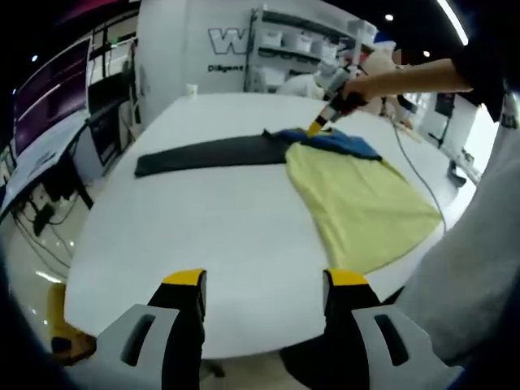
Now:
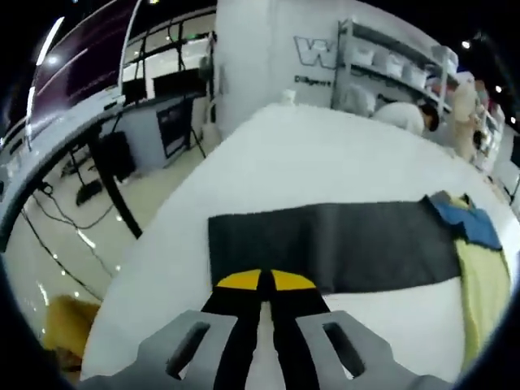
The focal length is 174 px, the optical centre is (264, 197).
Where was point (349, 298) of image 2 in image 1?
hidden
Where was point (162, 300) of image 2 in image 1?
[147, 291]
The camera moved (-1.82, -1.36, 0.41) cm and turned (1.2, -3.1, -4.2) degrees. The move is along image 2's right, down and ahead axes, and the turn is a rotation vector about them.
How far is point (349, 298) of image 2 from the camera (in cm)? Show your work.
Match in image 1: hidden, so can't triangulate
Depth: about 16.2 cm
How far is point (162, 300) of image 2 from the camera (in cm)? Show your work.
Match in image 1: (147, 291)
Lens distortion: too large to triangulate
Depth: about 13.9 cm
